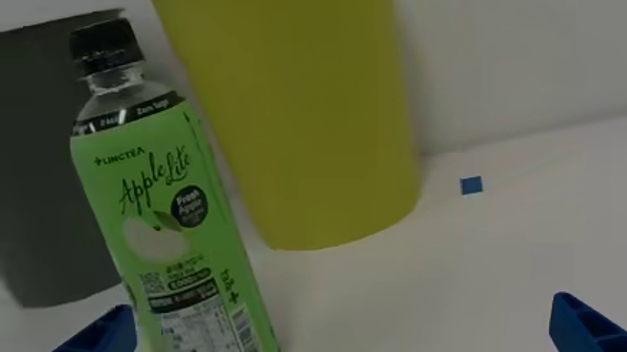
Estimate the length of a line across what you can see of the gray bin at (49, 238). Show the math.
Physical size ≈ 23.9 cm
Edge pixels: (59, 19), (59, 302)
Size in the image = 302 − 19 = 283 px
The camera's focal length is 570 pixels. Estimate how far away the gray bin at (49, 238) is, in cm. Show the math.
Distance = focal length × physical size ÷ size in the image = 570 × 23.9 ÷ 283 = 48.1 cm
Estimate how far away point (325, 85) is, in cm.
41.6
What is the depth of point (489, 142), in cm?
60.1
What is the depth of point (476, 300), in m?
0.34
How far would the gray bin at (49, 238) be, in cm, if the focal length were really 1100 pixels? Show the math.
Distance = focal length × physical size ÷ size in the image = 1100 × 23.9 ÷ 283 = 92.9 cm
